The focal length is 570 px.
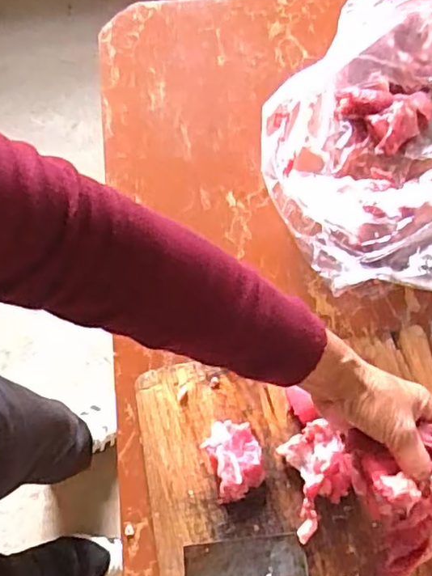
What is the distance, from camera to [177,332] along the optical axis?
1.127 ft

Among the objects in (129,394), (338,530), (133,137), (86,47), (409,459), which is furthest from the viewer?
(86,47)

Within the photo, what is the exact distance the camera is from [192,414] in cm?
50.9

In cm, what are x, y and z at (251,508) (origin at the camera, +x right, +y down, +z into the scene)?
(3.0, 19.1, 48.2)

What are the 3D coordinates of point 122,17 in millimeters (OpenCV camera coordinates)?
(-104, -304, 670)

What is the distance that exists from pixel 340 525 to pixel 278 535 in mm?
54

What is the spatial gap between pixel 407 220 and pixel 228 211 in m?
0.184

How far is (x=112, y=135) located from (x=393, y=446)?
1.424 feet

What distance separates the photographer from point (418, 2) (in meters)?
0.559

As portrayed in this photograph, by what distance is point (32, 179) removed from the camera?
258 millimetres

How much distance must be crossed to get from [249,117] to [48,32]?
955 millimetres

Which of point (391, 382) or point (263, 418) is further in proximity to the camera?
point (263, 418)

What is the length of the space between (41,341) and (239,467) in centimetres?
80.5

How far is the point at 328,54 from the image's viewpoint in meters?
0.564

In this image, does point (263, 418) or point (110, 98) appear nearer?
point (263, 418)

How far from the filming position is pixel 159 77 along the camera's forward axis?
647 millimetres

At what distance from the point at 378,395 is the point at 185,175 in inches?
12.90

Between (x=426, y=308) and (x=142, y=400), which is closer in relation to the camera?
(x=142, y=400)

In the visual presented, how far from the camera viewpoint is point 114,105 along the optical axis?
635 millimetres

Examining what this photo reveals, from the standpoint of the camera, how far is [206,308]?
33.7 cm

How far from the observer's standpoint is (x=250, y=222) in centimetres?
59.0

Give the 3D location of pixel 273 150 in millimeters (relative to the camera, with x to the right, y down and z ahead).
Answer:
(56, -133, 563)

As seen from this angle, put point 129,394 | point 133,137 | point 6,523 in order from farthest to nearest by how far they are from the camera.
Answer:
point 6,523, point 133,137, point 129,394
